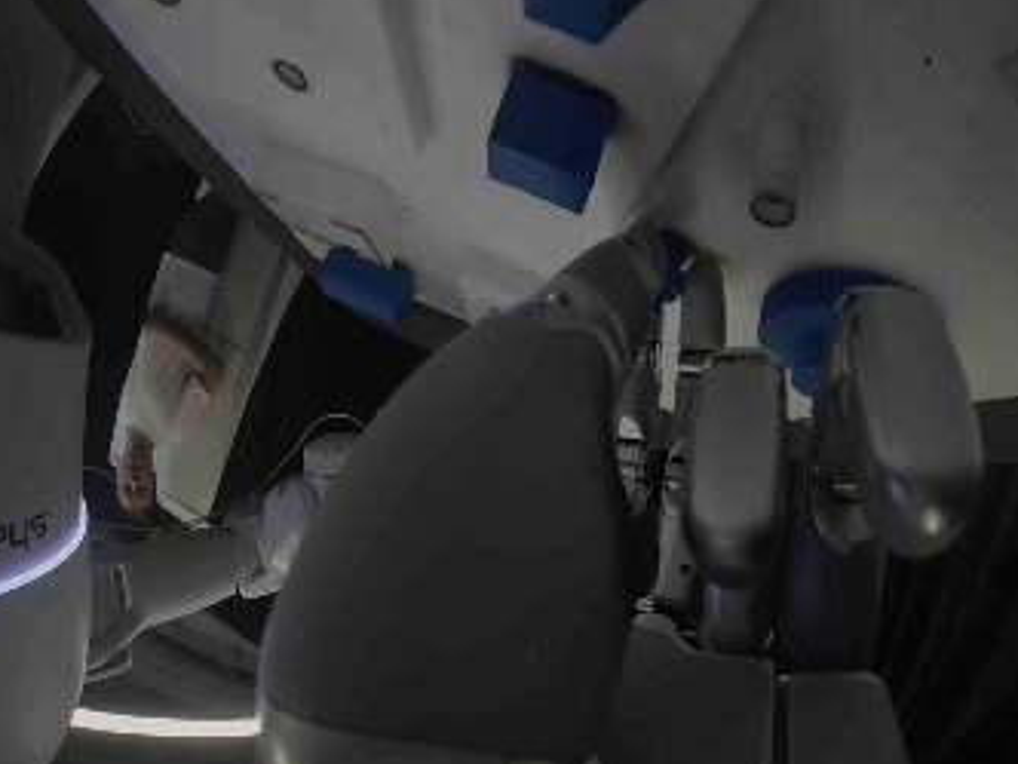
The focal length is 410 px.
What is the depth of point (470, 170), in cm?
11.5
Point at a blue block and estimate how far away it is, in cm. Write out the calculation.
Position in the image: (547, 139)
Endpoints: (498, 118), (599, 155)
Size in pixels = sqrt((599 - 498)**2 + (155 - 118)**2) = 108 px
Actual size ~ 2.0 cm
Distance from the camera = focal length * actual size / size in pixels = 410 * 2.0 / 108 = 7.6 cm
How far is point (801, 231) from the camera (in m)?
0.096
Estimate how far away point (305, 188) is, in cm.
15.6
